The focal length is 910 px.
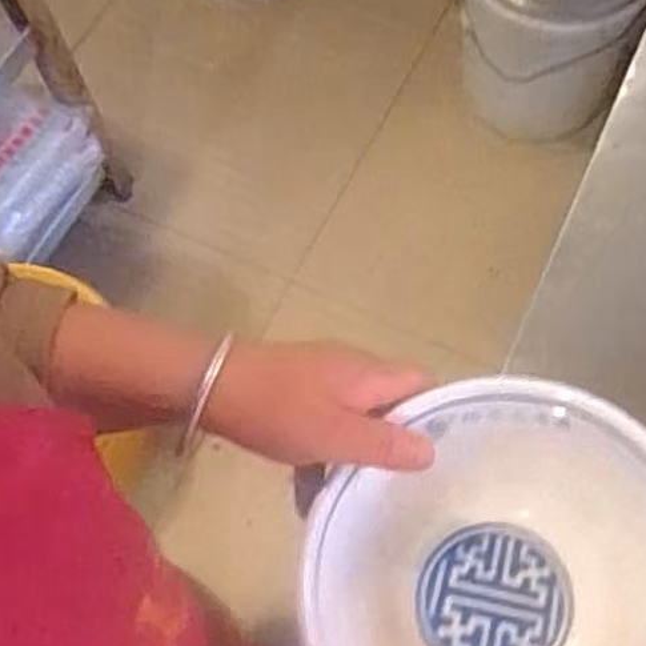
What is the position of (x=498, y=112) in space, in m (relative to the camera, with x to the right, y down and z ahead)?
(0.309, -0.370, 1.577)

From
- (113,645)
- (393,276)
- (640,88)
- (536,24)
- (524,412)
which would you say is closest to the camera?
(113,645)

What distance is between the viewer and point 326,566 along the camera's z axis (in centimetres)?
43.9

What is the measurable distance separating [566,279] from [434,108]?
115.7 centimetres

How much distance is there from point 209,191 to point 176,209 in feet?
0.247

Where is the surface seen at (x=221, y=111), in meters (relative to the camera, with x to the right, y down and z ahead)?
(-0.187, -0.398, 1.744)

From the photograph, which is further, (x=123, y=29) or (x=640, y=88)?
(x=123, y=29)

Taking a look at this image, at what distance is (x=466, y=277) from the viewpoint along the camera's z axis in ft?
5.122

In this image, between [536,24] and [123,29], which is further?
[123,29]

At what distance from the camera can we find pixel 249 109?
5.751 feet

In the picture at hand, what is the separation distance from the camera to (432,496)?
1.648 feet

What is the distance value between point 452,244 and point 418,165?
0.630 feet

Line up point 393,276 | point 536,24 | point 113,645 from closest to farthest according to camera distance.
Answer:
point 113,645 → point 536,24 → point 393,276

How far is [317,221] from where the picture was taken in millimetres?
1672

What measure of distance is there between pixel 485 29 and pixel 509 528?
112.9 centimetres

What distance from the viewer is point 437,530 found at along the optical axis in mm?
502

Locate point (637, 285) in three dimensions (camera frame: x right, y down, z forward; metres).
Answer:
(0.208, -0.025, 0.583)

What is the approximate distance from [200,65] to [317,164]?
0.289m

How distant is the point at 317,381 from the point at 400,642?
5.77 inches

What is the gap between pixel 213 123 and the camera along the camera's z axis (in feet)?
5.670

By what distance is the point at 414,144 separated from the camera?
1705 mm

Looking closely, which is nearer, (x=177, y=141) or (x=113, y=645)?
(x=113, y=645)

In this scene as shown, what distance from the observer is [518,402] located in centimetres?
46.0
